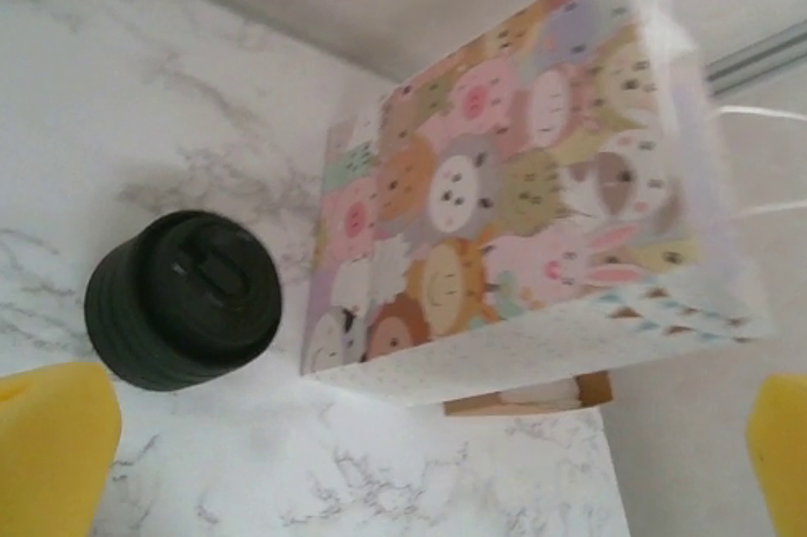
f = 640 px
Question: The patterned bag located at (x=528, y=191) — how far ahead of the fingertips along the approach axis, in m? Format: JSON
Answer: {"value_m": 0.236}

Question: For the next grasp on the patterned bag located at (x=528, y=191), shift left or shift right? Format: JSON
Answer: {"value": "right"}

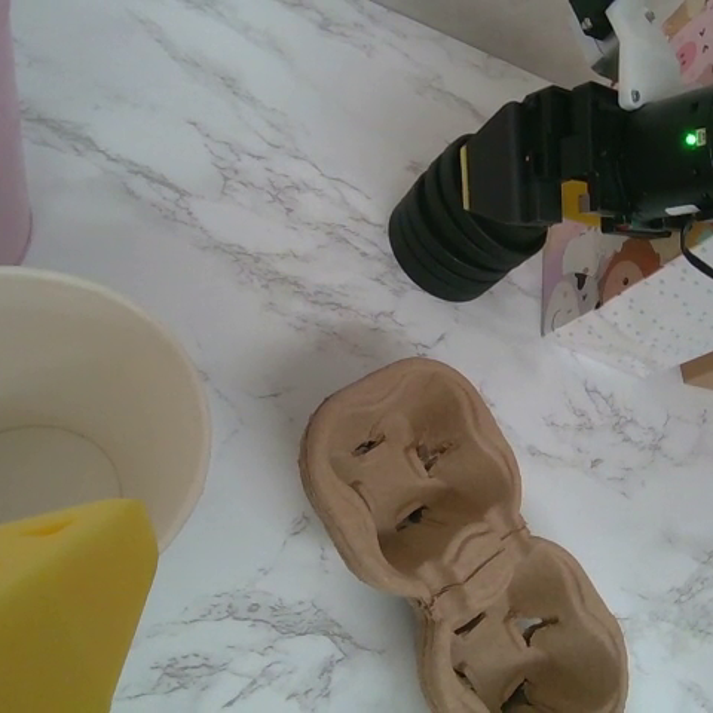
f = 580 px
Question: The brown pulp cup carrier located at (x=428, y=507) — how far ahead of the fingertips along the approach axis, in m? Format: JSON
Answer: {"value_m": 0.172}

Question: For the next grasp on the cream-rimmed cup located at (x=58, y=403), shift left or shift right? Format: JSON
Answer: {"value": "left"}

